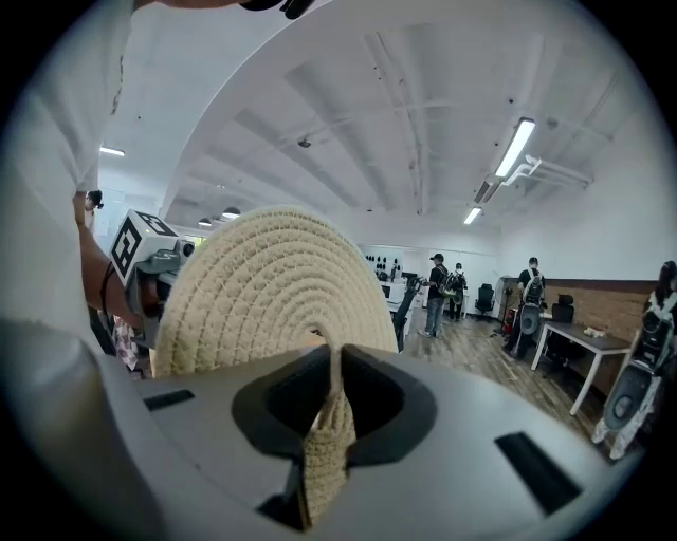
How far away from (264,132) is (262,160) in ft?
3.279

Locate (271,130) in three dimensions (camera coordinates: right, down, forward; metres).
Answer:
(-1.298, -2.723, 2.452)

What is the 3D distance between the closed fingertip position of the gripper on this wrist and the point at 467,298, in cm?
584.8

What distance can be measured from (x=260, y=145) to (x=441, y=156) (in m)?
3.745

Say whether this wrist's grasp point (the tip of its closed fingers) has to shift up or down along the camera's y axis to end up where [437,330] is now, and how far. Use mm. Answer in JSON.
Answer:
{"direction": "down", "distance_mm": 1253}

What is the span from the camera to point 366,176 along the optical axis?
3.675 m

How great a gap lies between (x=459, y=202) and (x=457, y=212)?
0.791 meters

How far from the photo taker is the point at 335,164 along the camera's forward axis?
3.519 meters

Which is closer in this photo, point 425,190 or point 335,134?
point 335,134

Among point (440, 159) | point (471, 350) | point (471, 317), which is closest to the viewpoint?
point (471, 350)

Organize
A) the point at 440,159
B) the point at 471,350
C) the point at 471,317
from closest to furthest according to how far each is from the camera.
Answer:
the point at 471,350 < the point at 440,159 < the point at 471,317

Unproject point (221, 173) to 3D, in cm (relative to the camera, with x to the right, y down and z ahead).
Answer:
(-329.1, -269.0, 358.9)

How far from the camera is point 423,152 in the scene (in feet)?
7.679

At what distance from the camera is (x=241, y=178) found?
3920 mm

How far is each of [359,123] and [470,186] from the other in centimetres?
291.4

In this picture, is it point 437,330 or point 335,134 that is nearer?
point 335,134

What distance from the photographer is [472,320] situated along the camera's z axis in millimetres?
3745

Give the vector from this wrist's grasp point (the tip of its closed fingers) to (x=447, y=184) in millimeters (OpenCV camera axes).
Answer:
(2689, -2076, 3049)

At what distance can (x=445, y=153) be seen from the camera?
2.225 m

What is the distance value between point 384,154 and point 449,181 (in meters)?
1.673

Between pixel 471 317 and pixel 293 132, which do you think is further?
pixel 471 317

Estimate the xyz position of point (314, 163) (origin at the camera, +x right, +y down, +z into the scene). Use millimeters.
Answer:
(-558, -2622, 3569)

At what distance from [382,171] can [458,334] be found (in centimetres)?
415.8

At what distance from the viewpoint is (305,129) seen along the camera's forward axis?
7.893 feet

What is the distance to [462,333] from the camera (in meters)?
2.863

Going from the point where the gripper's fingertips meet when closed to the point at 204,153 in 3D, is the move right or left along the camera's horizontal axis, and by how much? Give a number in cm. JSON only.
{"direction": "left", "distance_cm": 330.6}

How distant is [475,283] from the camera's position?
13.886ft
